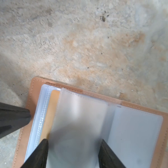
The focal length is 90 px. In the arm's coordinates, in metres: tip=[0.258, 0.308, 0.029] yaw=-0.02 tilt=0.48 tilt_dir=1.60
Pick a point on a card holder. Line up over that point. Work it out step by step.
Card holder: at (31, 93)
Where the gripper would land: (70, 137)
Error right in the image ≈ -0.044 m
Error up in the image ≈ 0.047 m
Image right, in the arm's axes = (cos(yaw), sin(yaw)) = (cos(-0.02), sin(-0.02)) = (1.000, -0.020)
Image up, in the arm's axes = (-sin(yaw), cos(yaw)) = (0.020, 1.000)
Move = error right × image right + error up × image up = -0.044 × (1.000, -0.020) + 0.047 × (0.020, 1.000) = (-0.043, 0.048) m
Target = tip + move = (0.258, 0.308) + (-0.043, 0.048) = (0.215, 0.356) m
Distance to move = √((-0.043)² + 0.048²) = 0.064 m
Lined up to begin with (within 0.02 m)? 0.064 ≥ 0.02, so no
